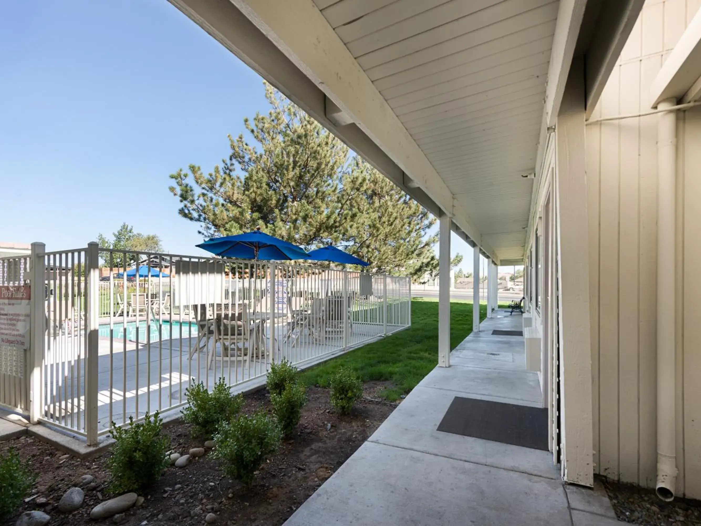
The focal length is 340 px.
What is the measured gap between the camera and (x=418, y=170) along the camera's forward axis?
3.47m

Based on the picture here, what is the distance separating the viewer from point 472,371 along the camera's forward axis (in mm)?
5067

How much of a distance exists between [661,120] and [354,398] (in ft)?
10.7

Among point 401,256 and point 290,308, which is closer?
point 290,308

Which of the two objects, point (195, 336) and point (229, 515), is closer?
point (229, 515)

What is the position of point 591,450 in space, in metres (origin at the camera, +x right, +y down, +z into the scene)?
(1.55, 1.21, 2.15)

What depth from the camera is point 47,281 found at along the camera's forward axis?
303cm

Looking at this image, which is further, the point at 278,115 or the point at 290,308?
the point at 278,115

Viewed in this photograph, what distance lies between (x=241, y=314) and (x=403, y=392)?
245 centimetres

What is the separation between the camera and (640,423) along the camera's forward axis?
2.15 metres

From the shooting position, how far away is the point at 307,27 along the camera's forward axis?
1.63 m

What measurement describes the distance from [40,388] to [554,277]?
461 centimetres

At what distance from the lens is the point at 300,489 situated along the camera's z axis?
88.3 inches

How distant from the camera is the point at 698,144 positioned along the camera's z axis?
2.02 metres

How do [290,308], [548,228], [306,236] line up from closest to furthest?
[548,228]
[290,308]
[306,236]

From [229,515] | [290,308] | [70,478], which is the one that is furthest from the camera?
[290,308]

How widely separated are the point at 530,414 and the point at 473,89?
10.2 ft

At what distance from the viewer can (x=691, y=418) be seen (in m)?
2.02

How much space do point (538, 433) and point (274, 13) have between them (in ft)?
11.9

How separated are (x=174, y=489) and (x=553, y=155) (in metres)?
3.51

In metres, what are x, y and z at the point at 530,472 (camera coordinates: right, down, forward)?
(1.28, 1.49, 2.39)

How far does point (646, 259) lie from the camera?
2.14 m

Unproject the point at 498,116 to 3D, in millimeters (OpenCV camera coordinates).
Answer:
(1241, -1221, 2806)
